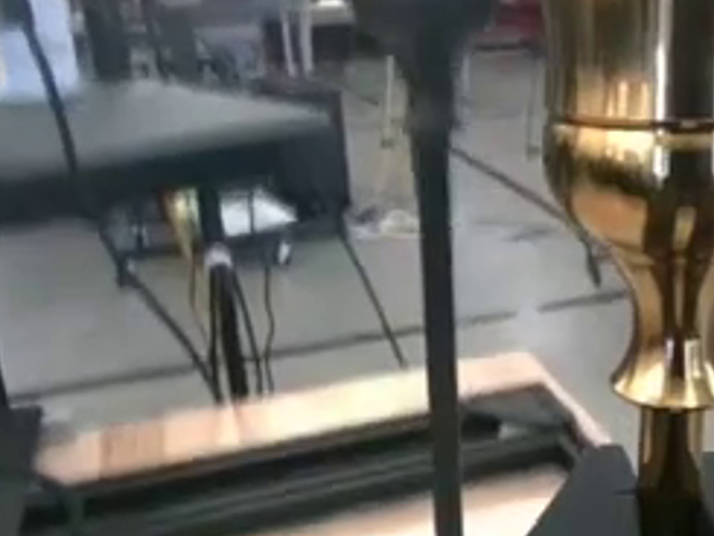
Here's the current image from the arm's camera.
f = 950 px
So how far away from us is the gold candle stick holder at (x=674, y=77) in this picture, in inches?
3.0 in, roughly.
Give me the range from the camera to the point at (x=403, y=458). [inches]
Roughly 22.8 in from the viewpoint.
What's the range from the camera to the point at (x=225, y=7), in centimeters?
The camera is 426.8 cm from the point at (x=225, y=7).
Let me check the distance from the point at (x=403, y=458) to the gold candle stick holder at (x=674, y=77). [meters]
Around 0.519 m.
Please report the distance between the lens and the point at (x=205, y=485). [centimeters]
Depth: 57.9 cm.
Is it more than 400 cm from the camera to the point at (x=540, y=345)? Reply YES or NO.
NO
